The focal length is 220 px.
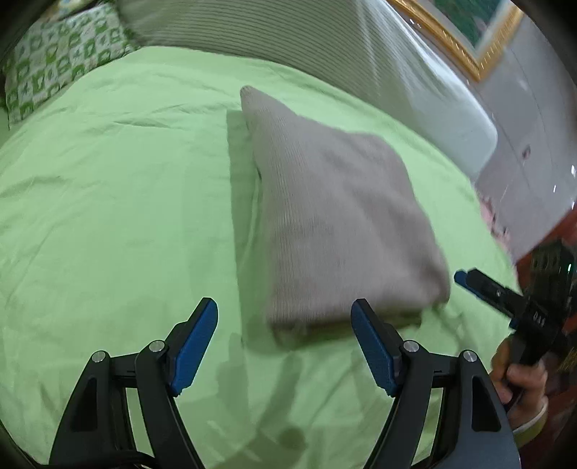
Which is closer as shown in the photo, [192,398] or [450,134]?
[192,398]

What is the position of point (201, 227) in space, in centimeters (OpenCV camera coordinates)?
(-7.9, -1.1, 19.5)

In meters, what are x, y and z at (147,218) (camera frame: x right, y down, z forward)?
(-0.129, -0.019, 0.177)

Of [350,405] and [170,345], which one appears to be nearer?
[170,345]

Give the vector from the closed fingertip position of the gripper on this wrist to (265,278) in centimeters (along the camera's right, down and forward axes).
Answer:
(-1.7, 0.0, 6.1)

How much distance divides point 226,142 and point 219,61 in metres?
0.306

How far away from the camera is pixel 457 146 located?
0.628m

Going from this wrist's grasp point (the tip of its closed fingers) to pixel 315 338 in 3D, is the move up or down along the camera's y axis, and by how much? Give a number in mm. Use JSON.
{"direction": "down", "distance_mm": 51}

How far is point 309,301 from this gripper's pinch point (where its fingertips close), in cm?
2.5

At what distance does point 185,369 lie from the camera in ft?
0.216

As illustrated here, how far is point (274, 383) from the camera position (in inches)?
5.67

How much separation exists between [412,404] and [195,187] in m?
0.240

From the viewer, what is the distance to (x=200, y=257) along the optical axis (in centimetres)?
18.0

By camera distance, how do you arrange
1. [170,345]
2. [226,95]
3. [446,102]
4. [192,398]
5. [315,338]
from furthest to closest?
[446,102] > [226,95] > [315,338] > [192,398] > [170,345]

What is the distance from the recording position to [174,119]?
9.78 inches

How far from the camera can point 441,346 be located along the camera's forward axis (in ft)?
0.730

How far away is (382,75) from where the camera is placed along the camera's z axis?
470 millimetres

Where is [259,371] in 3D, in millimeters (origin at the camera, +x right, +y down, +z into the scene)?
(-20, 101, 147)

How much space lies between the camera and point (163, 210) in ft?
0.617

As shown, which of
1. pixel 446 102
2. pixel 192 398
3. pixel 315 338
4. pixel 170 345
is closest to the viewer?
pixel 170 345

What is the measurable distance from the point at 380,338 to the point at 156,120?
1.107 feet

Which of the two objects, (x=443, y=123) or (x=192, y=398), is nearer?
(x=192, y=398)

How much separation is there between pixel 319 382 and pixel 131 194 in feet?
0.815

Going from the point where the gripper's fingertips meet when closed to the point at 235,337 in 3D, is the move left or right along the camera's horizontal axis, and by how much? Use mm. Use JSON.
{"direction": "left", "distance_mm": 39}

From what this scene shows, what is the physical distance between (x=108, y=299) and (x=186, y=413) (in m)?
0.105

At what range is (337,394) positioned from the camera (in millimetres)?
153

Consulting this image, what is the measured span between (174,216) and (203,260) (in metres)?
0.053
